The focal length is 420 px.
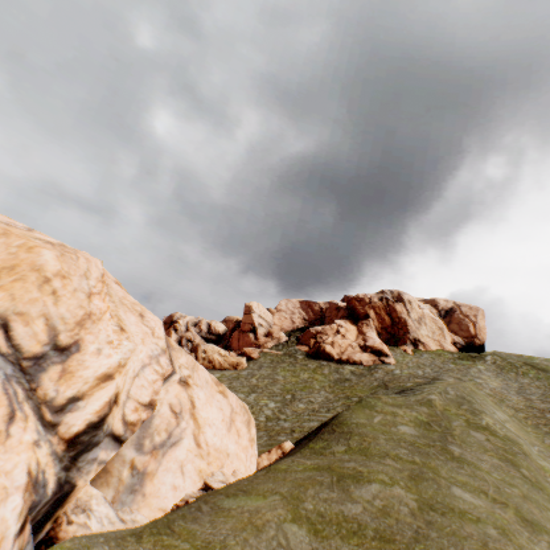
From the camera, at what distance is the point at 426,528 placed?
1193 cm

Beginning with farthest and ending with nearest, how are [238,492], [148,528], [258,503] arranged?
[238,492]
[258,503]
[148,528]

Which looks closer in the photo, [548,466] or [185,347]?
[548,466]

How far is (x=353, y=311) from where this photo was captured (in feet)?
231

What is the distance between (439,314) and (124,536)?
70.4m

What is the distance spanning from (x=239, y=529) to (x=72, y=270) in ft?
27.0

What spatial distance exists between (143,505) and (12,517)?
639cm

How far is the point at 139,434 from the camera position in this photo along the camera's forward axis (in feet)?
47.4

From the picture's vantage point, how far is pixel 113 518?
11001 mm

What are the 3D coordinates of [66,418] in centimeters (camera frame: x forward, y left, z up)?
(1024, 482, -344)

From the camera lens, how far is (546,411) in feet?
129

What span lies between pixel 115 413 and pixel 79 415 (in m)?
1.33

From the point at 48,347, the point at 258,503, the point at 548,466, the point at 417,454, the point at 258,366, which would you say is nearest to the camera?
the point at 48,347

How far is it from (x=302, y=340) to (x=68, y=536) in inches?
2242

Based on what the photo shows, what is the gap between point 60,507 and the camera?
979 cm

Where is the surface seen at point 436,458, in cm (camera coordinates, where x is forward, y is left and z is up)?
(1809, -741, -842)

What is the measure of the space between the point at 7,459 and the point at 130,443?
19.6 ft

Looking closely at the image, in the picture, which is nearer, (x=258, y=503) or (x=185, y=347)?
(x=258, y=503)

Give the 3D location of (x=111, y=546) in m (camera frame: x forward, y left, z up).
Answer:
(10.03, 3.82, -6.50)

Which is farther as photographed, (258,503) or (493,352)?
(493,352)

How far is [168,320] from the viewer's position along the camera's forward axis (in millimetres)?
77091

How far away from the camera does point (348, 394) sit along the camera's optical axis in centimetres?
4468

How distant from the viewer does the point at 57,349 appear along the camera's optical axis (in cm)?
1035
